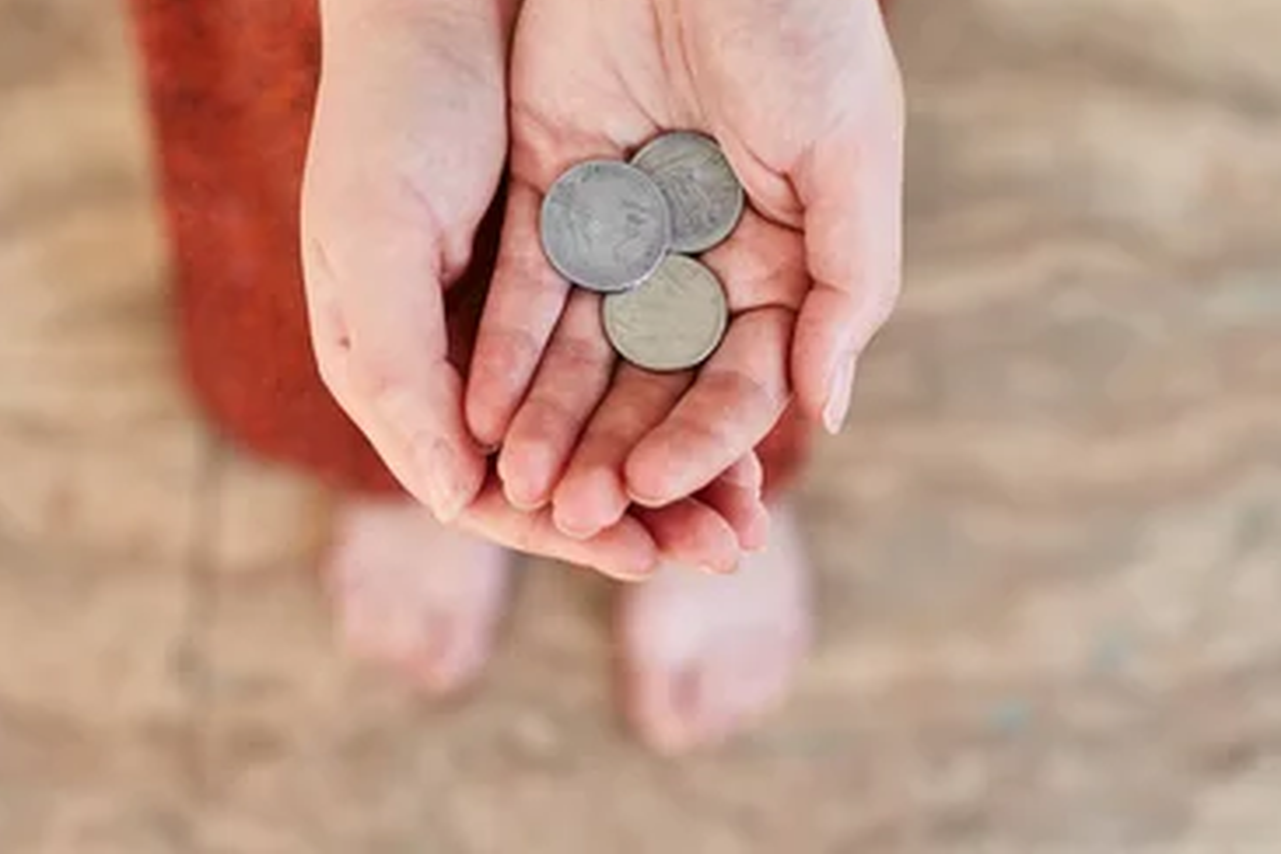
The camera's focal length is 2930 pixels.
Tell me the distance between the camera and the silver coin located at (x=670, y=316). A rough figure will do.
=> approx. 559 millimetres
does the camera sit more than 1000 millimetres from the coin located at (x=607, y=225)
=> no
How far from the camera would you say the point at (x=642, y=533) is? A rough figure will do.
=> approx. 529 millimetres
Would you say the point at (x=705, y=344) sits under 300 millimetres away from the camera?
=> no
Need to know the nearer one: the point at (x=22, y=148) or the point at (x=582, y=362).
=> the point at (x=582, y=362)
